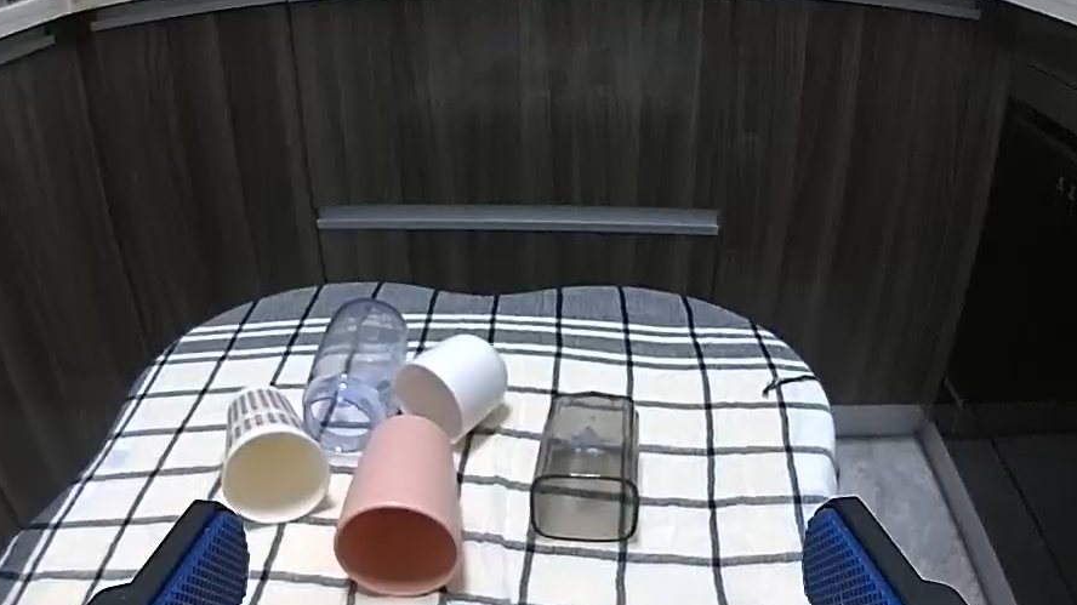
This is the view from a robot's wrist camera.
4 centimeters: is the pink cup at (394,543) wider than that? Yes.
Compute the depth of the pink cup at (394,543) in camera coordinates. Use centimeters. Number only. 43.5
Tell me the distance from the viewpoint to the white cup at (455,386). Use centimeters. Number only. 52.0
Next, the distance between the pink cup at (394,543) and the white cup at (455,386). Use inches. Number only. 5.0
